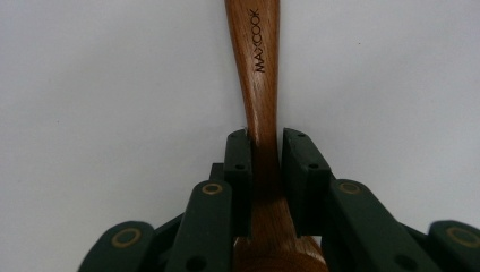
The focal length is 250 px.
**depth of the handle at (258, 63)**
About 0.088 m.

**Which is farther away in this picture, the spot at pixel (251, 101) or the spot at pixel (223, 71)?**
It would be the spot at pixel (223, 71).

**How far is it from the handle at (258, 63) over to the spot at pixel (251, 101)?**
Close to 0.014 m.

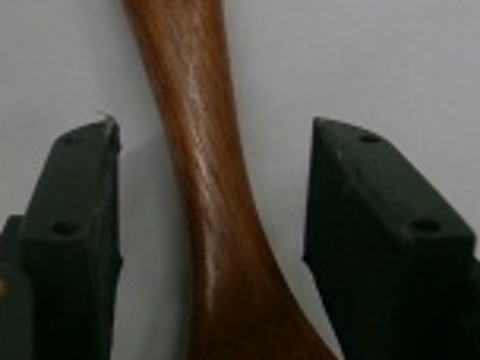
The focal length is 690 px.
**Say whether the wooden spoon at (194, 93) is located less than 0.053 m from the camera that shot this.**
No.

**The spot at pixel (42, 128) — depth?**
About 0.118 m from the camera.

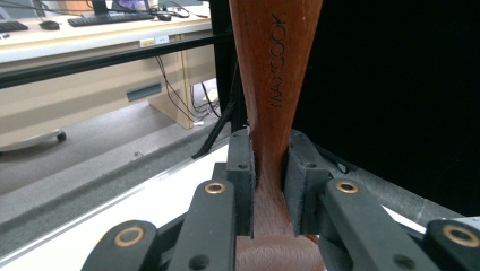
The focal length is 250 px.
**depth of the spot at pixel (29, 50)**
The camera is 0.978 m from the spot at pixel (29, 50).

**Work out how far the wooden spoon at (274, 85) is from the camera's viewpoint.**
The camera is 0.075 m from the wooden spoon at (274, 85).

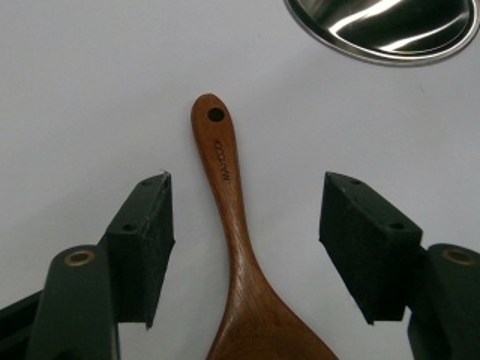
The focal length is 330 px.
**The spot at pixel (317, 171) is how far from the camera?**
0.189 m.

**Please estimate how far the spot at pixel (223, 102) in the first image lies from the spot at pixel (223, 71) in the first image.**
0.014 m or so.

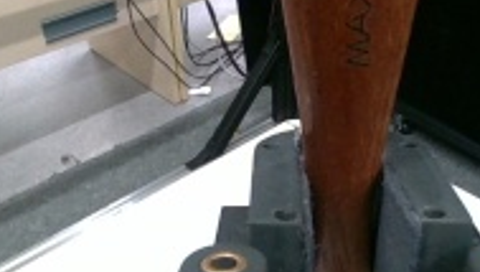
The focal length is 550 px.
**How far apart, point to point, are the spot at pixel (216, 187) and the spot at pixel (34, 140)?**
My estimate is 1.270 m.

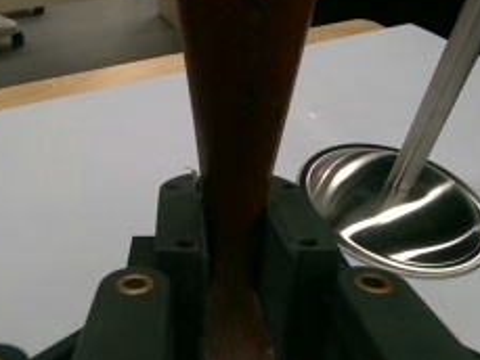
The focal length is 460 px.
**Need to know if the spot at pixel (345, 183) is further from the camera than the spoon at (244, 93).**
Yes.

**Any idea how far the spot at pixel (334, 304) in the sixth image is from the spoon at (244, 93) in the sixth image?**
roughly 0.037 m

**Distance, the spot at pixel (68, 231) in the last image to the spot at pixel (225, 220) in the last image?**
It comes to 0.241 m.

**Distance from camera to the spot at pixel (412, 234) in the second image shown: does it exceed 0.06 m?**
Yes.

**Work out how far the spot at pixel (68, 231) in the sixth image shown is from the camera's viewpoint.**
Roughly 0.303 m from the viewpoint.

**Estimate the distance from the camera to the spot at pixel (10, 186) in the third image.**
Somewhere near 1.306 m.

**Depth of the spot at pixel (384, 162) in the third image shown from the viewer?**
1.036 m from the camera.

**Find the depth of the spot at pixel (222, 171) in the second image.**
The camera is 0.111 m from the spot at pixel (222, 171) in the second image.

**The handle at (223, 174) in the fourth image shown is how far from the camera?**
Its depth is about 0.169 m.

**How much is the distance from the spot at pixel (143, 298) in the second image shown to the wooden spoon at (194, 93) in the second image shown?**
approx 0.036 m

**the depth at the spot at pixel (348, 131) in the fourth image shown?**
The depth is 0.203 m.

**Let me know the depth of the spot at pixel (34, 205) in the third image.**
Depth: 1.216 m.

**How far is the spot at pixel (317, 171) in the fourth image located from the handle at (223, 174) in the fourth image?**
About 0.055 m apart.

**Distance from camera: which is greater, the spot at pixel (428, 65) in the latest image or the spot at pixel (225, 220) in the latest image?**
The more distant is the spot at pixel (428, 65) in the latest image.

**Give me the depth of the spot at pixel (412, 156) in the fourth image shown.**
0.199 m or so.

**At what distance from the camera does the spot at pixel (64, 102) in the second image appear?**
0.119 m, roughly.

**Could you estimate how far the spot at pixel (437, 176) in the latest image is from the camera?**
0.392 m or so.

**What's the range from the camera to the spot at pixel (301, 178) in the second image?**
It's roughly 0.126 m from the lens.

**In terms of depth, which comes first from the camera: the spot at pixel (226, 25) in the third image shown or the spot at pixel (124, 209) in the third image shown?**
That's the spot at pixel (124, 209) in the third image shown.

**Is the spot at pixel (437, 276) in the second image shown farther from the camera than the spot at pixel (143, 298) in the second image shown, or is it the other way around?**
I think the spot at pixel (143, 298) in the second image shown.

